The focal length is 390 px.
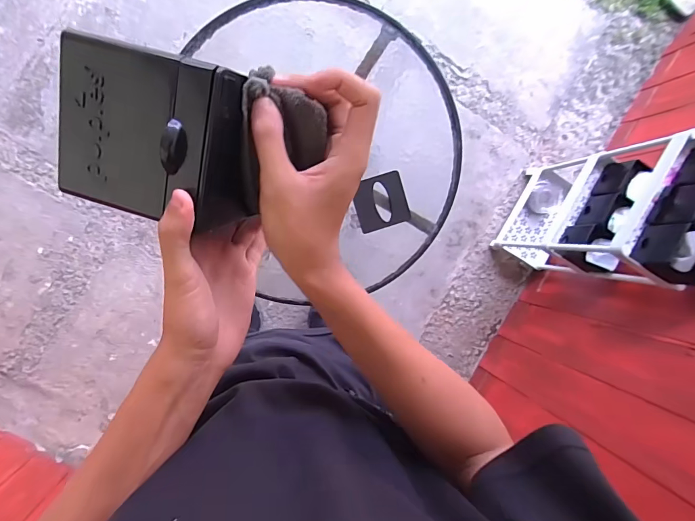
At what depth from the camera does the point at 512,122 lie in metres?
1.562

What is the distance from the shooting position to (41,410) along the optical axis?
1350 mm

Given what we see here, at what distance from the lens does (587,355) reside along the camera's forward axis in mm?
1210

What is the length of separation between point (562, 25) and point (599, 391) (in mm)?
1378

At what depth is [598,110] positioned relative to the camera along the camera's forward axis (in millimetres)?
1644

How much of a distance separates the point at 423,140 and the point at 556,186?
3.048ft

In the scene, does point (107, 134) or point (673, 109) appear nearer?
point (107, 134)

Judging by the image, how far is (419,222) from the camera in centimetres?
80.0

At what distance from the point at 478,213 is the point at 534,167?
28.7cm

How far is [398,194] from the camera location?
2.528 ft

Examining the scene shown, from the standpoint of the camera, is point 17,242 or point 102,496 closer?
point 102,496

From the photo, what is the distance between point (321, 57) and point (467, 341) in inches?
48.87

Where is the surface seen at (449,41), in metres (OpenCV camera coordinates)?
(0.389, -0.842, 1.521)

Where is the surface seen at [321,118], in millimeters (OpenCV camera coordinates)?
(-19, -99, 270)

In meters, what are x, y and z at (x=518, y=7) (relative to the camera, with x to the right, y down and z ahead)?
(0.639, -0.956, 1.504)

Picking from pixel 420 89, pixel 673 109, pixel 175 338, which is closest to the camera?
pixel 175 338

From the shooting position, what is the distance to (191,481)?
0.278 metres

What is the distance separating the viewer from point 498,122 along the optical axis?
5.088 ft

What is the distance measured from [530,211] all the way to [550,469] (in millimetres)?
1439

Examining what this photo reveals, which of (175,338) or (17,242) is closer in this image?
(175,338)

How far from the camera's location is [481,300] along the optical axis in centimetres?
160.4

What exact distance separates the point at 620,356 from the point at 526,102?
100.0cm

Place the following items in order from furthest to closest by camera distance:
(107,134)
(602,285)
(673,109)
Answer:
(673,109) > (602,285) > (107,134)
